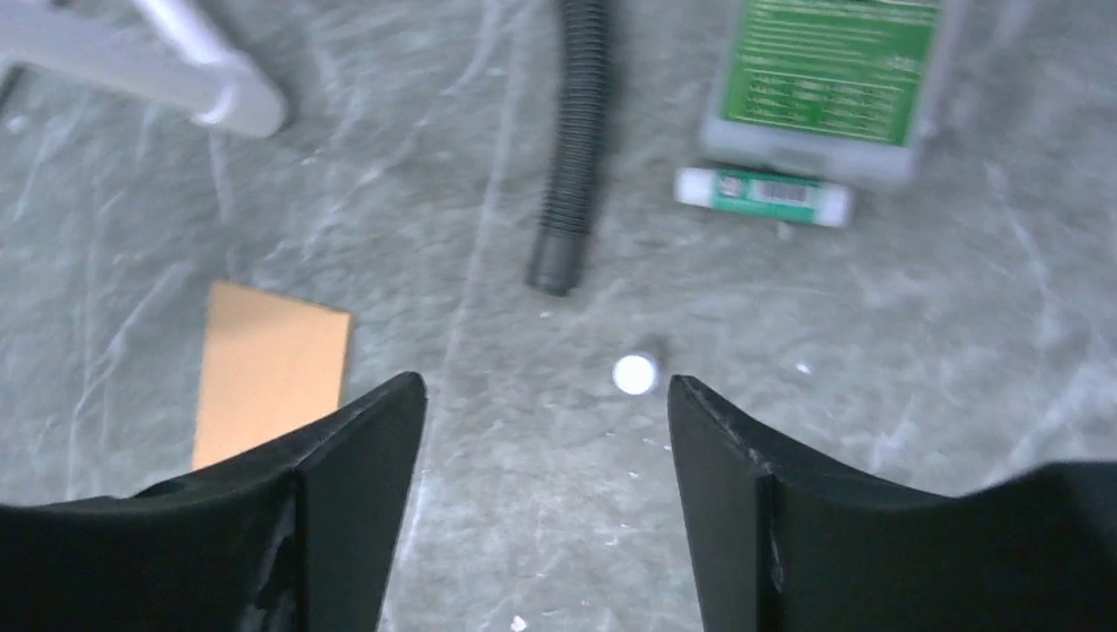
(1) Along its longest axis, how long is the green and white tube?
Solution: approx. 79 mm
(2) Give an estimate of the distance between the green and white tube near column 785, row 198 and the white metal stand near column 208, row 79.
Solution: approx. 298 mm
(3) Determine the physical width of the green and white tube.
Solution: approx. 19 mm
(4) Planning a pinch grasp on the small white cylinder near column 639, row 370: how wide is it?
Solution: approx. 23 mm
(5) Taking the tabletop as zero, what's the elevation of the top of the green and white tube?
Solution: approx. 20 mm
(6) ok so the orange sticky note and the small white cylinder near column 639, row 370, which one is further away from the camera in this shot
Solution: the orange sticky note
